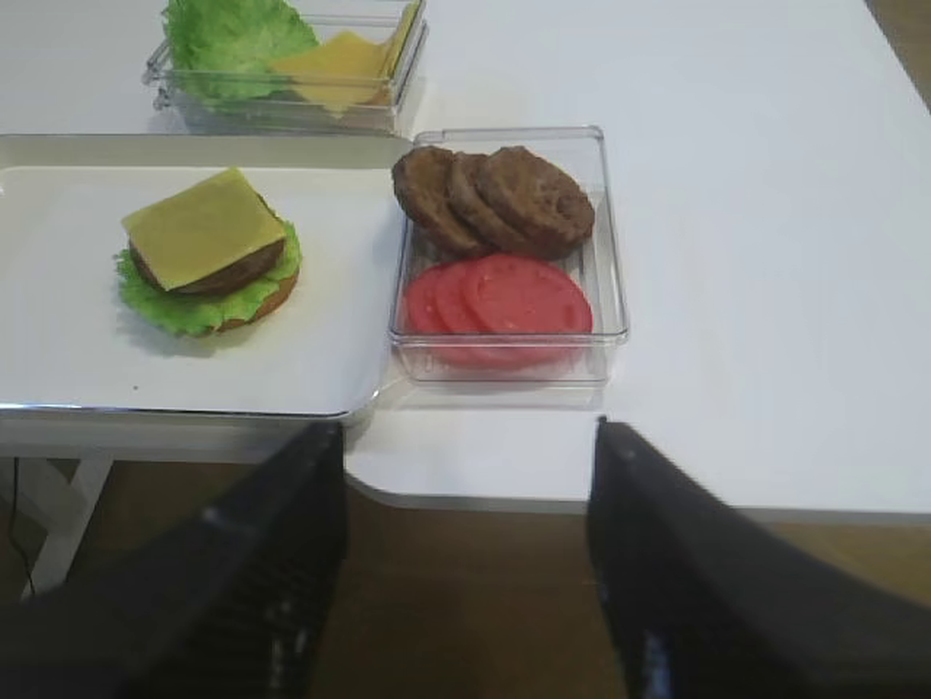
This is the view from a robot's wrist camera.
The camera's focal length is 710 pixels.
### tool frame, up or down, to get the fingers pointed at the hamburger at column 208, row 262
down

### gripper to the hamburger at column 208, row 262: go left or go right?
left

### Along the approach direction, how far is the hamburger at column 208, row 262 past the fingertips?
316 mm

